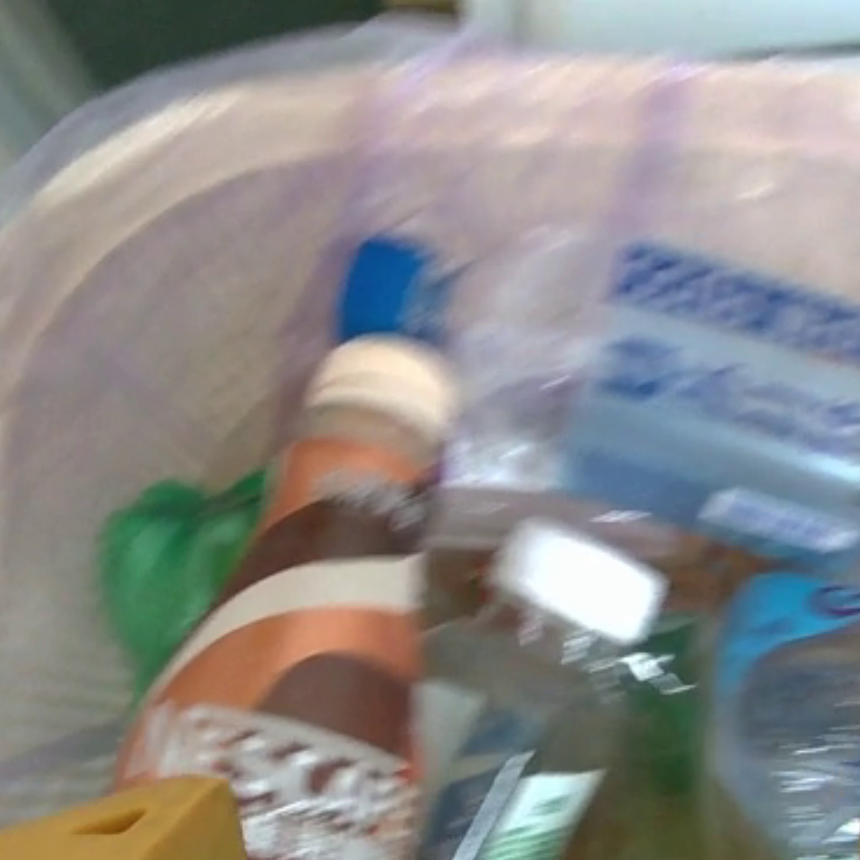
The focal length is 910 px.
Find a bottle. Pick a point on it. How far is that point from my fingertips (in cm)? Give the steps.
Where the fingertips would meet: pixel (543, 805), depth ≈ 9.4 cm
Bottle: pixel (283, 700), depth ≈ 16.3 cm
Forward = object depth − fingertip depth = 16.3 − 9.4 = 6.9 cm
Right of the fingertips ≈ -4.6 cm
Down from the fingertips ≈ 0.6 cm
Distance = √(forward² + right² + down²) = √(6.9² + (-4.6)² + 0.6²) = 8.3 cm
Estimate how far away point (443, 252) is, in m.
0.232
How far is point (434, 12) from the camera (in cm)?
58.0
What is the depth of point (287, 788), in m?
0.156
